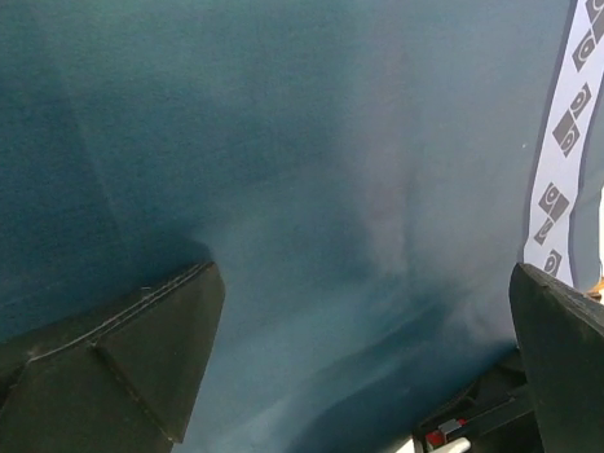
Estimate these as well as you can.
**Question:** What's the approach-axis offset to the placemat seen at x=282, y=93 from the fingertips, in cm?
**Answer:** 2.7 cm

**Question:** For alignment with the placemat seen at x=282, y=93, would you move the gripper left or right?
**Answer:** Left

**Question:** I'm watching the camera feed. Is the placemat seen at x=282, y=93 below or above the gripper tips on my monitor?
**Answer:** Above

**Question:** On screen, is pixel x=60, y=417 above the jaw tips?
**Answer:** No

